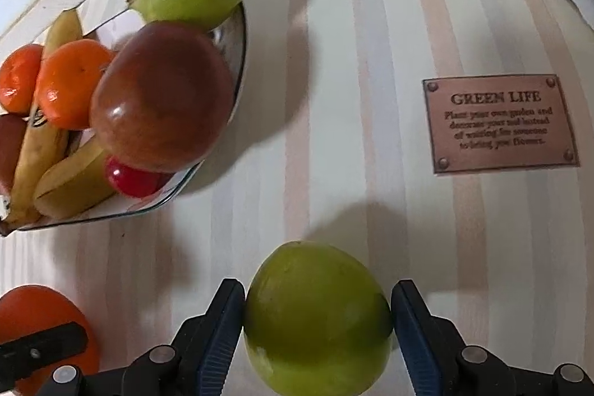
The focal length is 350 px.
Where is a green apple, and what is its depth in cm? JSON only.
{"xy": [319, 323], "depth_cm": 10.2}
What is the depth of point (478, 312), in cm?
13.4
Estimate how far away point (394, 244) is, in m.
0.149
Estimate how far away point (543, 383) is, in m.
0.067
